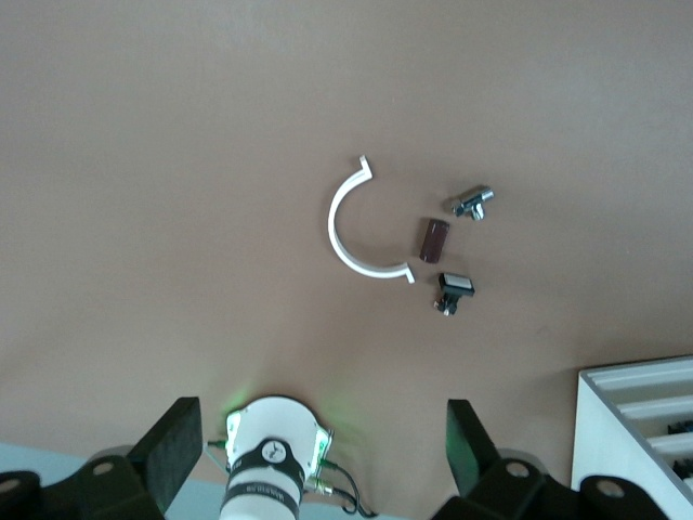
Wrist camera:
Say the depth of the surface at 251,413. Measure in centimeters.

Around 72.8 cm.

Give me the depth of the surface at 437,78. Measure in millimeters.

It's 545 mm away.

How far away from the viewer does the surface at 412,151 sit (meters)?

Estimated at 0.581 m.

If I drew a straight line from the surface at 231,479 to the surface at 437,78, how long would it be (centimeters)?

roughly 64.5 cm

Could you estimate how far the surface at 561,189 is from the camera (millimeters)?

601 mm from the camera.

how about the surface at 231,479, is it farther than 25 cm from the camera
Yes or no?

Yes

